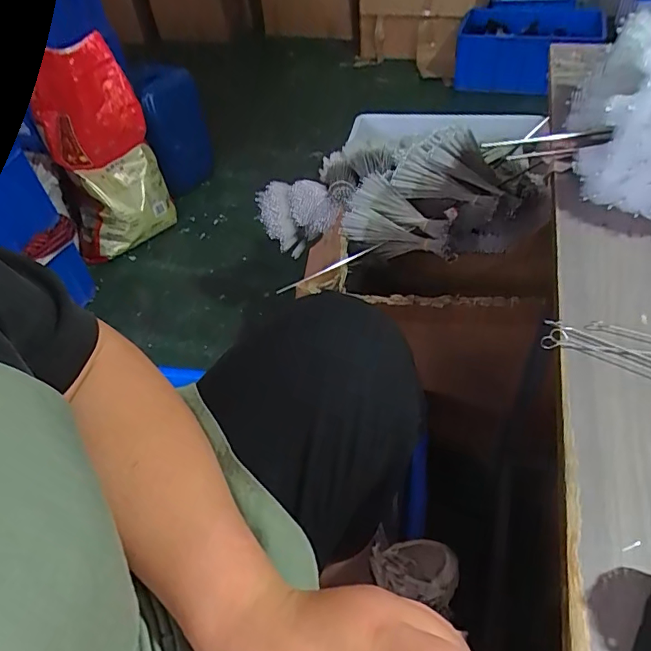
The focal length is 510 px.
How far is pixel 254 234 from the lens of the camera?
5.438 ft

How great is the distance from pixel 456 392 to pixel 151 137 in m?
1.273

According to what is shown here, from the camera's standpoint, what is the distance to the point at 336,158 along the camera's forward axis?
115.2 centimetres

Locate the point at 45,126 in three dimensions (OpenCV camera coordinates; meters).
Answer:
(-0.735, -0.523, 1.326)

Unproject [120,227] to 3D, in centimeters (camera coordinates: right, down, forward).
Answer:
(-61.2, -29.2, 150.8)

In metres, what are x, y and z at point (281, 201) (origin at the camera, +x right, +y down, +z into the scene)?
(-0.096, -0.271, 1.099)

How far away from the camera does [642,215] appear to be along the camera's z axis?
467 millimetres

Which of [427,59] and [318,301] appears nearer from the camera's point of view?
[318,301]

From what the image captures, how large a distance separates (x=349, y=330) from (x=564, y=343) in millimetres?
902

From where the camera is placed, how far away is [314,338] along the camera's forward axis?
1318 mm

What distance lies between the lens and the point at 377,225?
903mm

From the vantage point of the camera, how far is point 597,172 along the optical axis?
0.477m

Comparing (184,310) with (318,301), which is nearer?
(318,301)

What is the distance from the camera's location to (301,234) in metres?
1.146

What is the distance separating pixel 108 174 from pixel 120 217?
0.416 feet

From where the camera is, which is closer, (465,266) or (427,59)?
(465,266)

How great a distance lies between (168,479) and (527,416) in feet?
2.518

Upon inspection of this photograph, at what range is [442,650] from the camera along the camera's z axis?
0.232m

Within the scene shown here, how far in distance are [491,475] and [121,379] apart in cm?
91.0

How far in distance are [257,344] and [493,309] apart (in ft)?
2.526

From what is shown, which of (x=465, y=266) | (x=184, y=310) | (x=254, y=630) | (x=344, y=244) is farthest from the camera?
(x=184, y=310)

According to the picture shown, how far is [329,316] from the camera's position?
4.228ft

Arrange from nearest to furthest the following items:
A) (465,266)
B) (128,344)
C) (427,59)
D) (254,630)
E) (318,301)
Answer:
(254,630) → (128,344) → (465,266) → (318,301) → (427,59)
